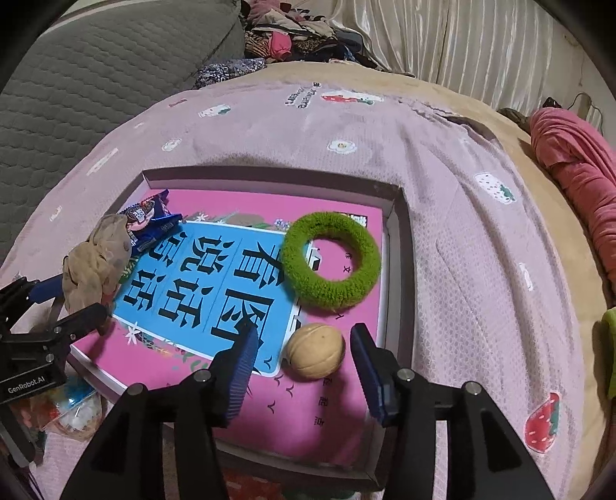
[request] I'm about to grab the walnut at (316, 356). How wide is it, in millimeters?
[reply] Approximately 32 millimeters.
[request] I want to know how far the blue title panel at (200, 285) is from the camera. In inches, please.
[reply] Maybe 6.8 inches.
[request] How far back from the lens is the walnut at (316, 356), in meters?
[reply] Its depth is about 0.118 meters.
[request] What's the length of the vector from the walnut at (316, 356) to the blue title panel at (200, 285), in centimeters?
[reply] 10.9 centimeters
